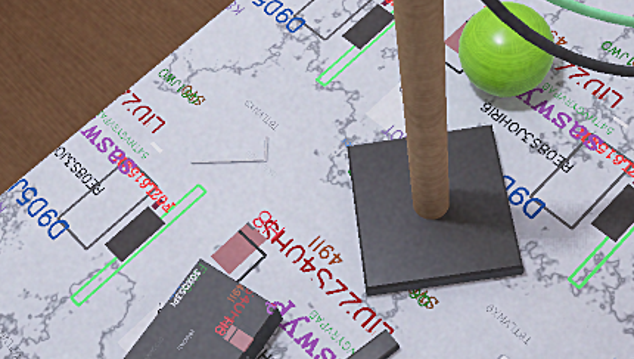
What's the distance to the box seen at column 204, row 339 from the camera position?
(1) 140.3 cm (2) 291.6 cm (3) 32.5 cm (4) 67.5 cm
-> (4)
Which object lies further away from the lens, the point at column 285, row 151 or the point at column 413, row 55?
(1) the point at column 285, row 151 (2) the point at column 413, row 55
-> (1)
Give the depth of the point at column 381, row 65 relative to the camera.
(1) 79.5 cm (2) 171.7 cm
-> (1)
